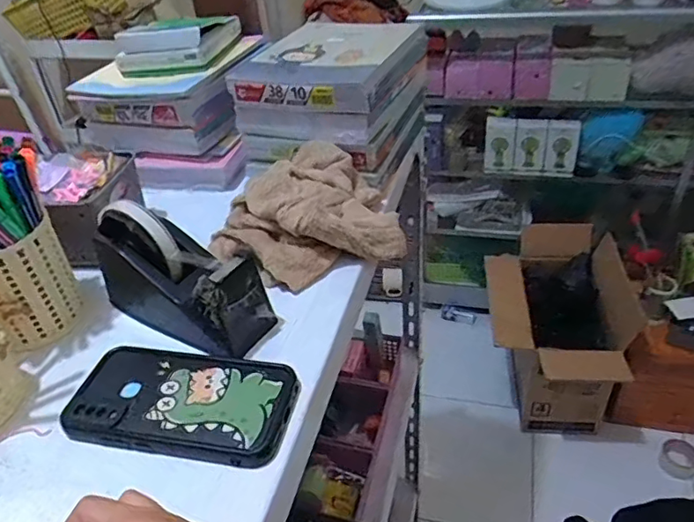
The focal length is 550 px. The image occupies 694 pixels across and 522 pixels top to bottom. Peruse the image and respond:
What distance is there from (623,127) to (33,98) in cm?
179.5

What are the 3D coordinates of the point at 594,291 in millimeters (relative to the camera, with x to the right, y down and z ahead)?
(712, 88, 1598)

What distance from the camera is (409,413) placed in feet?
3.968

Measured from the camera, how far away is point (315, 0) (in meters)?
2.227

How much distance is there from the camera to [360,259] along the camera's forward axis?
525 millimetres

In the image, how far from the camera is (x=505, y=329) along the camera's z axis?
1425mm

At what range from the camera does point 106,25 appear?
53.28 inches

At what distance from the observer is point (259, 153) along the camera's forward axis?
627 mm

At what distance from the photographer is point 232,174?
65.7 cm

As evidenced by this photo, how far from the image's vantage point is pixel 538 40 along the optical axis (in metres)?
1.513

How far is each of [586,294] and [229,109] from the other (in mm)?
1303

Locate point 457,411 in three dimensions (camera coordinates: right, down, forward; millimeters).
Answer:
(343, 466, 1720)

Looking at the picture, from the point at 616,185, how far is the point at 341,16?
4.314 ft

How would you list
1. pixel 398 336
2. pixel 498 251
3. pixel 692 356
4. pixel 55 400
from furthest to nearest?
pixel 498 251
pixel 692 356
pixel 398 336
pixel 55 400

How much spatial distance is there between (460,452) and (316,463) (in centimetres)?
107.8

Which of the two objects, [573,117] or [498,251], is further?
[498,251]

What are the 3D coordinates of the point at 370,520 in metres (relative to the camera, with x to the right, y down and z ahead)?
(0.053, 0.587, 1.255)

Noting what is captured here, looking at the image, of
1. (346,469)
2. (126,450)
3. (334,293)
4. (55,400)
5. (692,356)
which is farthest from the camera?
(692,356)

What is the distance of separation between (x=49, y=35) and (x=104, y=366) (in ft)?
4.211

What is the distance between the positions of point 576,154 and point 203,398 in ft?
4.771

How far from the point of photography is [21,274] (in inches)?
17.37

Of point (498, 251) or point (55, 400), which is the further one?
point (498, 251)

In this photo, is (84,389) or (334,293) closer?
(84,389)
